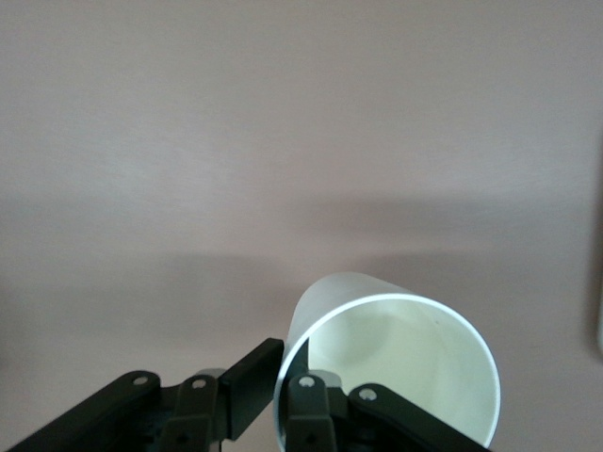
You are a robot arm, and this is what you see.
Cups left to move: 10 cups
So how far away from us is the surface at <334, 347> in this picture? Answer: Around 22.8 centimeters
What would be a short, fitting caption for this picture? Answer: Black gripper grasping a white cup
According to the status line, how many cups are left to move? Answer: 10 cups
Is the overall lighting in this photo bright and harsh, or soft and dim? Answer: Soft and dim
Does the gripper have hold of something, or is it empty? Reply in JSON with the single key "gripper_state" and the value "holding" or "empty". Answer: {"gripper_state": "holding"}
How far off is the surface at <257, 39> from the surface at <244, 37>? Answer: Around 1.0 centimeters
